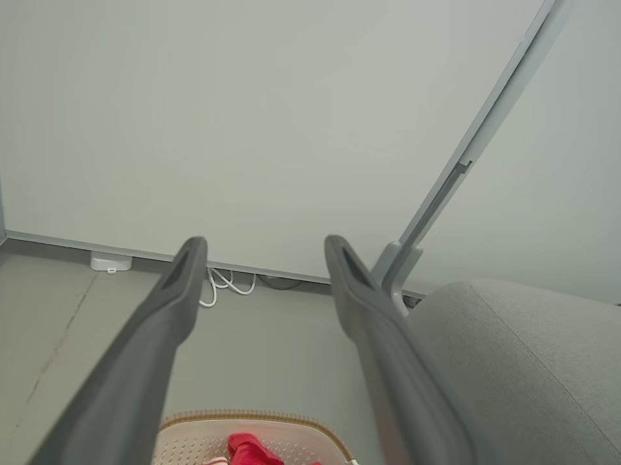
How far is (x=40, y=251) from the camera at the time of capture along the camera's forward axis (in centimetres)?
69.4

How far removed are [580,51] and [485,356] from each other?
700mm

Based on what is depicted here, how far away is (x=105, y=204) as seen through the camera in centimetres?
63.5

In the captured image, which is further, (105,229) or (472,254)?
(472,254)

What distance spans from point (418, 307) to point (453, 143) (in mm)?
397

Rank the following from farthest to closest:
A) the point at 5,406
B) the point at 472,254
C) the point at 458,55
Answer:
1. the point at 472,254
2. the point at 458,55
3. the point at 5,406

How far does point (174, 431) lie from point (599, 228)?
132.2 cm

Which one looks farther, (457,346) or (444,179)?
(444,179)

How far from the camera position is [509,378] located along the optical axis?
49.3 centimetres

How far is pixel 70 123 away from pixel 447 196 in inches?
34.58

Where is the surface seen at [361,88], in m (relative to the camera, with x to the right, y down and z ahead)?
(0.103, -0.295, 0.646)

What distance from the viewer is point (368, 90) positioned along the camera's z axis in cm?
65.2

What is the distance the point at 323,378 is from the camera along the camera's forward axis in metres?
0.733

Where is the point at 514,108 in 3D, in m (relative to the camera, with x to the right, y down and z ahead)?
(0.474, -0.289, 0.764)

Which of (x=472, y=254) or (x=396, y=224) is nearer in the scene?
(x=396, y=224)

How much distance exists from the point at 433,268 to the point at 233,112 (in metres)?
0.761

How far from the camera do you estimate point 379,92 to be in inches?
25.99

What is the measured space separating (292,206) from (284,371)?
0.378 metres

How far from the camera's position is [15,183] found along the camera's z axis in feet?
1.844

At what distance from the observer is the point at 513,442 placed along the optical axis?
457 millimetres

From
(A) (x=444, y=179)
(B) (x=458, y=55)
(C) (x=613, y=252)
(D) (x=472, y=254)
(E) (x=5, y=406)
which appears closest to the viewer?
(E) (x=5, y=406)

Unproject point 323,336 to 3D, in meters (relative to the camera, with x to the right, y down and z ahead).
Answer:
(0.032, 0.274, 0.844)

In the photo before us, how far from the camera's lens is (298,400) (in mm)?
663
